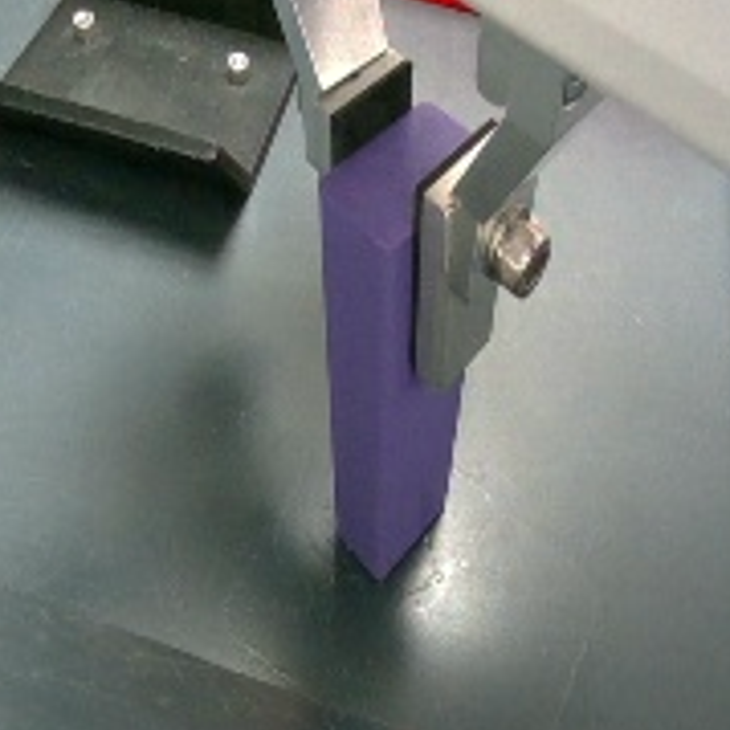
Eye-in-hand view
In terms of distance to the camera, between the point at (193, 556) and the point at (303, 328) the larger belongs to the point at (303, 328).
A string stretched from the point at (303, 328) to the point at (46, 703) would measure 128 mm.
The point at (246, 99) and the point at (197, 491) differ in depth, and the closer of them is the point at (197, 491).
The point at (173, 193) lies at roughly 269 mm from the camera.
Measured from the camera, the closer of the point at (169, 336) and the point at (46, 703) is the point at (46, 703).
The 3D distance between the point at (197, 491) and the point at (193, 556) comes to 17 mm.
